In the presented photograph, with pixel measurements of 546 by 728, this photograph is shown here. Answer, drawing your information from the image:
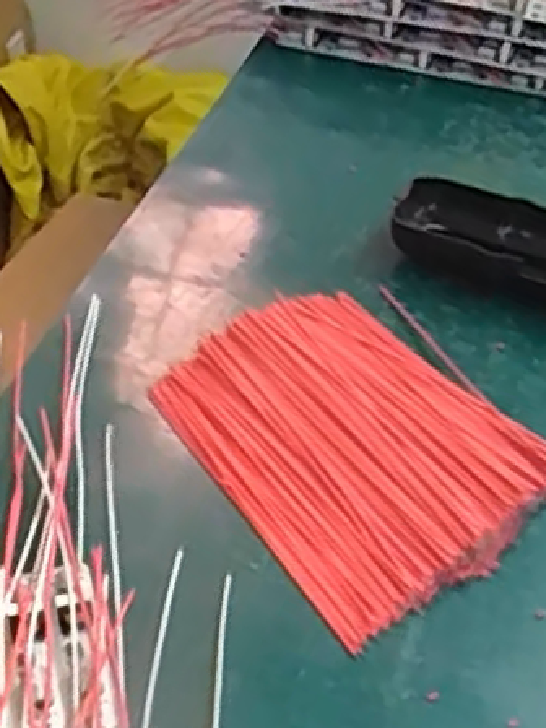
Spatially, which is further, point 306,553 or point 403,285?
point 403,285

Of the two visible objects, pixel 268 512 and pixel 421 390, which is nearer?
pixel 268 512

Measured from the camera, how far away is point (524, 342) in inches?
17.96

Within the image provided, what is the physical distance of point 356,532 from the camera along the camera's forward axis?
1.174 feet

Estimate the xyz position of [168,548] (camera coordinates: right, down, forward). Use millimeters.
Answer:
(-37, 66, 356)

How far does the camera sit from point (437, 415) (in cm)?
39.5

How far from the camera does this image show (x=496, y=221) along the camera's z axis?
1.632 feet

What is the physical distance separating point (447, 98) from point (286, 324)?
276mm

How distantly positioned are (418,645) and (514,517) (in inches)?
2.41

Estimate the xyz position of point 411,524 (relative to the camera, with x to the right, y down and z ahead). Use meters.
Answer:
(0.050, 0.058, 0.356)

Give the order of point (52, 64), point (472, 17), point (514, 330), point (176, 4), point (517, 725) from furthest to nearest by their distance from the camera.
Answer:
point (52, 64) > point (176, 4) > point (472, 17) > point (514, 330) > point (517, 725)

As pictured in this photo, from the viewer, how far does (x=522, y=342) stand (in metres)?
0.457

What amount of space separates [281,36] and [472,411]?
1.226 feet

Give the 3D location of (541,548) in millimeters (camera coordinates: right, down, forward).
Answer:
(100, 69, 363)

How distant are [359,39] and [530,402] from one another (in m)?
0.328

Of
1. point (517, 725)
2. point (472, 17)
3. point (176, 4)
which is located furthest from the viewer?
point (176, 4)

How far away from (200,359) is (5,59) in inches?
48.29

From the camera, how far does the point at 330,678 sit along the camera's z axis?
0.316 metres

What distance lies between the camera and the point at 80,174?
1.480m

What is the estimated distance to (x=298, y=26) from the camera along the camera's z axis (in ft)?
2.196

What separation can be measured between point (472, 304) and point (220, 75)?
3.203ft

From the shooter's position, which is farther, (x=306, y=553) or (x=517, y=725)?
(x=306, y=553)

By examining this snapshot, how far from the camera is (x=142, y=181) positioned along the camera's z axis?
1481 millimetres
